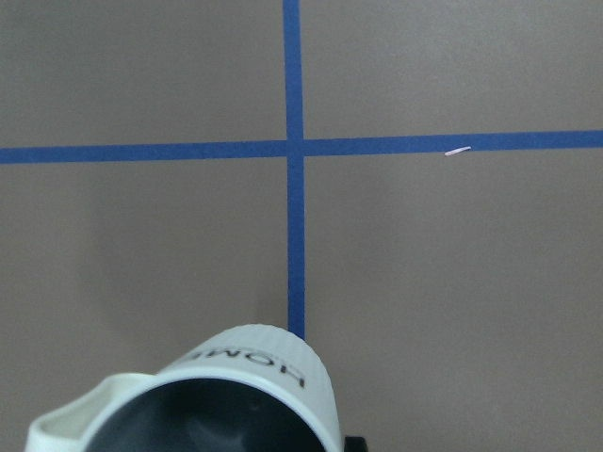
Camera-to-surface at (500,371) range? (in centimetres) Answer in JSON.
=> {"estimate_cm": 24.4}
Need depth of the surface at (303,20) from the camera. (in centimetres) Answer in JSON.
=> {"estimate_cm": 26.1}
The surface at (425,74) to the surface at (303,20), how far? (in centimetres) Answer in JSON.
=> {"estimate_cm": 7.9}
